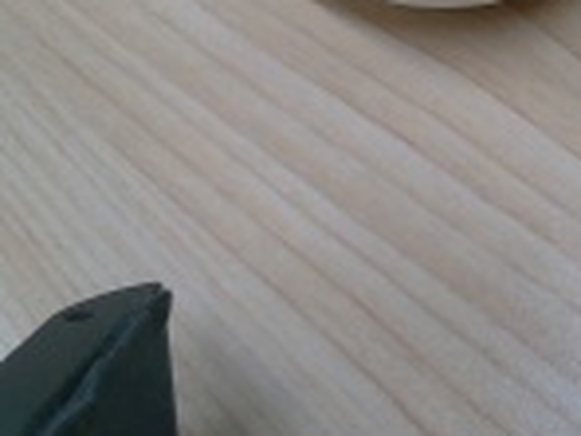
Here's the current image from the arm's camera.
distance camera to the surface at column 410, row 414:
105 millimeters
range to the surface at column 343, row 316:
114 millimeters
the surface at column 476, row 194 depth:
121 millimeters
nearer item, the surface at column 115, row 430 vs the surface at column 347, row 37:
the surface at column 115, row 430
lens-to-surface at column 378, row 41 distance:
139 millimeters
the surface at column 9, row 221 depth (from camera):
129 millimeters
